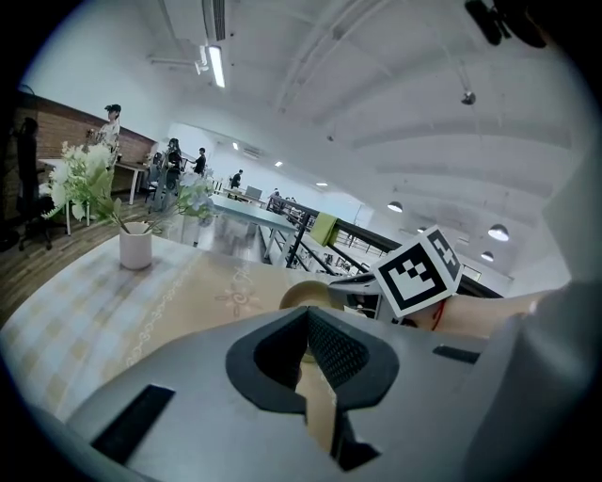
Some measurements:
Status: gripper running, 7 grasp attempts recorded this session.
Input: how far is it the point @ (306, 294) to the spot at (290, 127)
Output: Straight line: 4.19 meters.
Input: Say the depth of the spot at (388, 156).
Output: Estimated at 3.27 meters.
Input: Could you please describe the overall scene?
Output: The photo is a tilted, wide-angle view of a large indoor workspace, seen from above a gripper with dark jaws. In the foreground is a table with a patterned covering and flowers in a vase, and a cube bearing black-and-white markers is near an arm on the right. Several people and desks are visible in the background.
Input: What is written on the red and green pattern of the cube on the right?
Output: The pattern on the cube is black and white rather than red and green, and it consists of square marker shapes rather than writing.
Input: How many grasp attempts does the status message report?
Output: 7 grasp attempts.
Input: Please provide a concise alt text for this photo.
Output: A gripper reaches over a cloth-covered table in a spacious, white-ceilinged indoor workspace.
